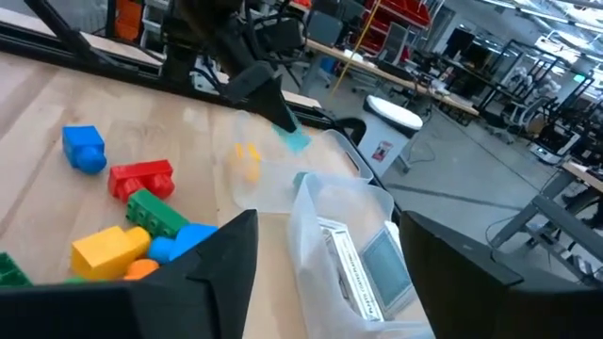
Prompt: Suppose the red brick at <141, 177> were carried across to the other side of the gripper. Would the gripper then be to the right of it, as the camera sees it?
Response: No

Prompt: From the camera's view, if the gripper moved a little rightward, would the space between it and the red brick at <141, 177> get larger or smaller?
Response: Larger

